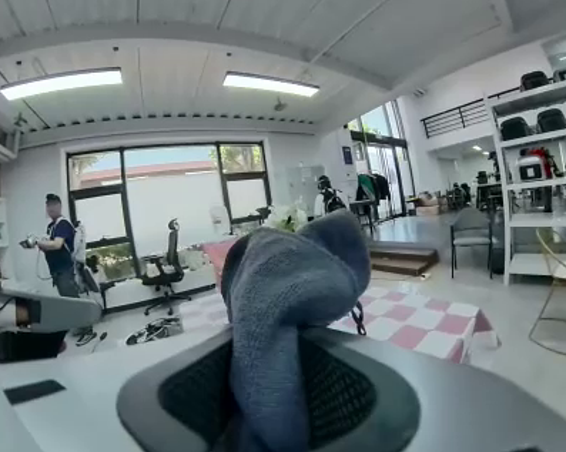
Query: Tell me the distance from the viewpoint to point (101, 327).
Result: I'd estimate 7 feet.
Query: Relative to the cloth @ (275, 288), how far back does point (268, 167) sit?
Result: 13 feet behind.
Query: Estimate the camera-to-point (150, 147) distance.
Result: I'd estimate 10 feet.
